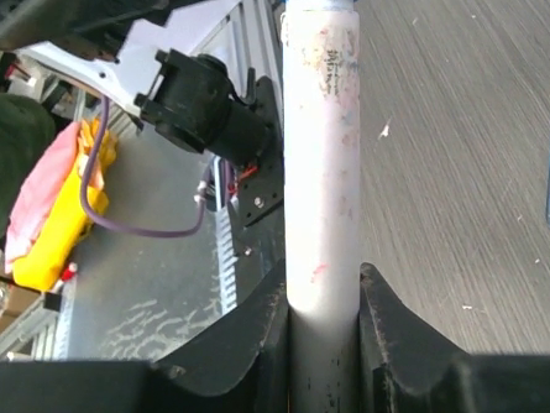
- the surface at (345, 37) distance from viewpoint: 9.3 cm
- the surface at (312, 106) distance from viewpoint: 9.4 cm
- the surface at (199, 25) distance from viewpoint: 83.9 cm
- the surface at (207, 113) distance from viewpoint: 53.4 cm
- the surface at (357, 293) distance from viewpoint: 10.5 cm
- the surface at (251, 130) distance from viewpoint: 58.4 cm
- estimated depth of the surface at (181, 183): 73.8 cm
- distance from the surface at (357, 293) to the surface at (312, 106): 3.8 cm
